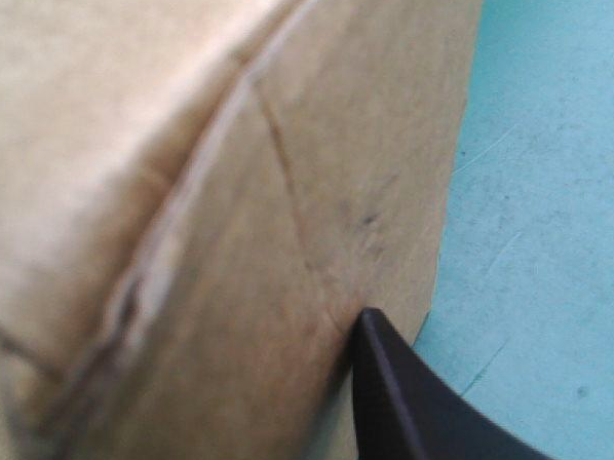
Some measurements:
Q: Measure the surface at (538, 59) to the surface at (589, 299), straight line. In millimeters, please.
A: ~131 mm
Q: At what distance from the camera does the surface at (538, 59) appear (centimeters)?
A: ~27.0 cm
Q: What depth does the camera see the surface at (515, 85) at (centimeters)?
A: ~26.5 cm
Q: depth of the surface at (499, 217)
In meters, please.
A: ~0.236 m
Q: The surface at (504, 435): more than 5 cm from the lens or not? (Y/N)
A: Y
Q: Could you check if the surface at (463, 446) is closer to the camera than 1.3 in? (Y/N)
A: N
